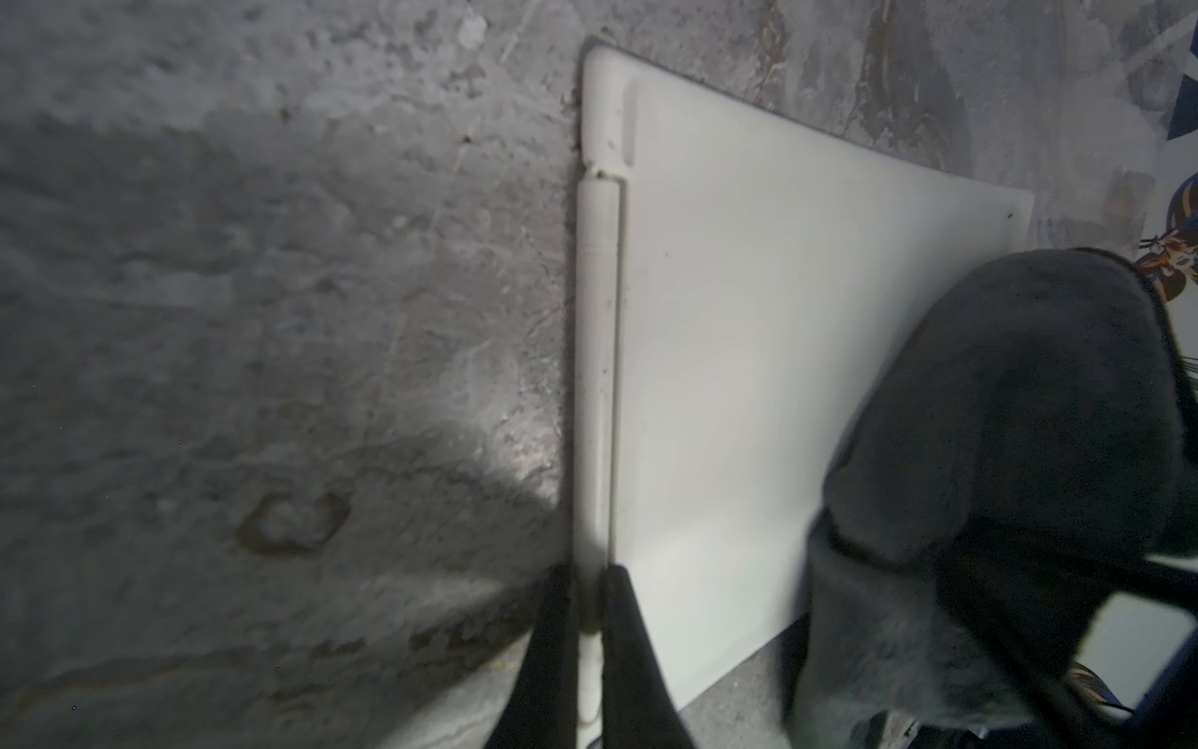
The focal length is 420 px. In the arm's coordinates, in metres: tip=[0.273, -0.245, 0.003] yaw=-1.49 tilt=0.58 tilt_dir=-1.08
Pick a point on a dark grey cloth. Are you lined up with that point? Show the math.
Dark grey cloth: at (1025, 372)
Going straight down, the gripper lands at: (593, 597)
Gap right in the image ≈ 0.142 m
Gap up in the image ≈ 0.035 m
Image right, in the arm's axes = (cos(yaw), sin(yaw)) = (cos(-1.49), sin(-1.49)) = (0.081, -0.997)
Image up, in the arm's axes = (-sin(yaw), cos(yaw)) = (0.997, 0.081)
Move = gap right × image right + gap up × image up = 0.142 × (0.081, -0.997) + 0.035 × (0.997, 0.081) = (0.046, -0.139) m
Target = tip + move = (0.273, -0.245) + (0.046, -0.139) = (0.319, -0.384) m
Distance to move = √(0.046² + (-0.139)²) = 0.146 m
Lined up (within 0.02 m)? 0.146 ≥ 0.02, so no
